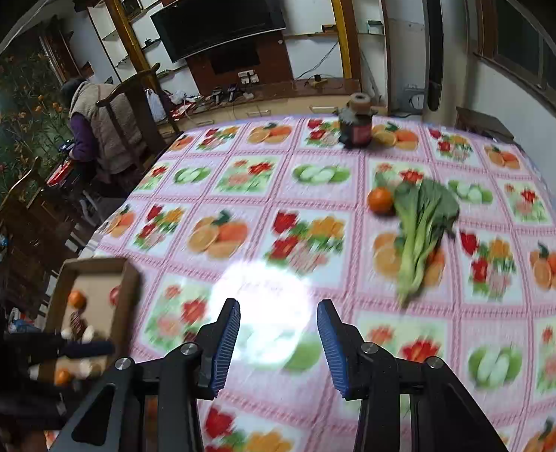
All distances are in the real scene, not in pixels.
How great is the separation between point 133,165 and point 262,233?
127.9 centimetres

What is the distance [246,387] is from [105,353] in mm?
142

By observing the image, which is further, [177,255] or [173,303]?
[177,255]

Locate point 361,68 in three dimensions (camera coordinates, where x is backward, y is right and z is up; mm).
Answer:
(-1653, 759, 1458)

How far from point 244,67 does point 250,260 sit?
2.389 m

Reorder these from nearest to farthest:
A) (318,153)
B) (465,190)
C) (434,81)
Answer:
1. (465,190)
2. (318,153)
3. (434,81)

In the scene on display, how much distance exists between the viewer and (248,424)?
15.3 centimetres

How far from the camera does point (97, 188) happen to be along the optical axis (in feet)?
4.247

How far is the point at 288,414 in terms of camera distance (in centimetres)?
15.4

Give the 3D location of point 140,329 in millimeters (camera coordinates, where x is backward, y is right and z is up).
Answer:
(-238, -180, -131)

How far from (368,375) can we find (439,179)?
1.103 feet

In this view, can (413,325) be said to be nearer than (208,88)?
Yes

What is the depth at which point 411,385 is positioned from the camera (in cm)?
5.5

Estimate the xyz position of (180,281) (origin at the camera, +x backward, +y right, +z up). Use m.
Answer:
(-0.272, -0.126, -0.069)

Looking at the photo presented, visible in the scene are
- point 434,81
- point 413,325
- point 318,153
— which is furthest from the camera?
point 434,81

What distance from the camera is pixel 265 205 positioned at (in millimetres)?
322

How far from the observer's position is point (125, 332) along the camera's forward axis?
235 mm

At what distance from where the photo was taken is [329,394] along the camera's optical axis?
0.159 metres

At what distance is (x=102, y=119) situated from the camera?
869mm

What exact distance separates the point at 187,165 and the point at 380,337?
1.475ft

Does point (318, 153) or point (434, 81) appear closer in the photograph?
point (318, 153)

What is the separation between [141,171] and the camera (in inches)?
44.49

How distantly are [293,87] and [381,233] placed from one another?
2027 mm
